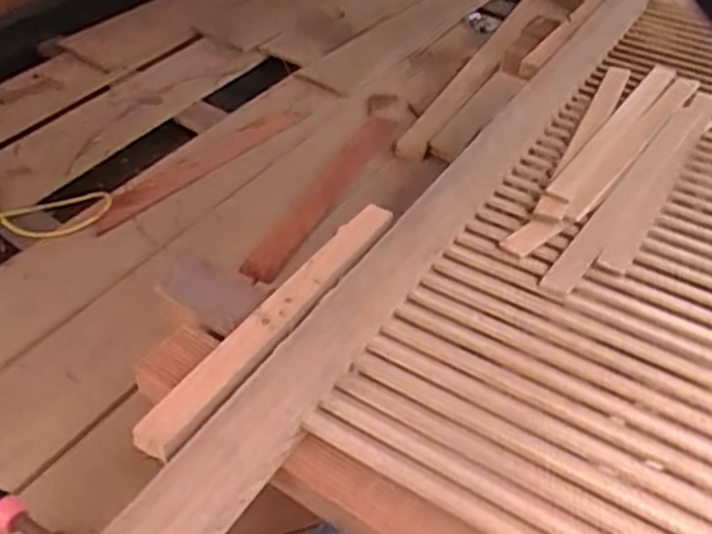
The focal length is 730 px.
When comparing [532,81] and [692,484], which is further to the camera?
[532,81]

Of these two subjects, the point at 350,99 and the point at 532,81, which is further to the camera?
the point at 350,99

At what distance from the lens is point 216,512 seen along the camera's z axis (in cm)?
54.2

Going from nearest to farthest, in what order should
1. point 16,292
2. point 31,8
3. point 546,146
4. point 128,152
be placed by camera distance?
point 546,146 < point 16,292 < point 128,152 < point 31,8

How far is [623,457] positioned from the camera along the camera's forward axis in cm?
59.1

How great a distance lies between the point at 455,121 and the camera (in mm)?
1629

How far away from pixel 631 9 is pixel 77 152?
1107 millimetres

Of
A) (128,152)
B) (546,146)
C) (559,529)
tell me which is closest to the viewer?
(559,529)

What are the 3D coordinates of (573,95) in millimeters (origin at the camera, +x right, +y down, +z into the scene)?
(301, -237, 996)

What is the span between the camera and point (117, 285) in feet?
4.21

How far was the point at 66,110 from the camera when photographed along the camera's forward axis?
1682mm

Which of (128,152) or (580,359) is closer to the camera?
(580,359)

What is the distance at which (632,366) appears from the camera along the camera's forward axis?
26.22 inches

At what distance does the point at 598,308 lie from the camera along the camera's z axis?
2.316 feet

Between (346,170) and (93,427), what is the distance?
29.79 inches

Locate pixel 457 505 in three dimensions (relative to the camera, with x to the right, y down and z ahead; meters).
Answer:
(0.078, 0.183, 0.564)

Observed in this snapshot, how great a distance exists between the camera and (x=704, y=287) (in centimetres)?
73.0

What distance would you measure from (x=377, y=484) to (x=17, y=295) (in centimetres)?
90.0

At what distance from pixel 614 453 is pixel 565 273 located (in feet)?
0.65

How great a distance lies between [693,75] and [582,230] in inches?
16.69

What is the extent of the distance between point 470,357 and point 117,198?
3.156 ft

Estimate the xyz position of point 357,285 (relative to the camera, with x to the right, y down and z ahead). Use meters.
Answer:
(0.001, 0.017, 0.698)

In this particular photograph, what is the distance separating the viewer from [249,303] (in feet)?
2.47
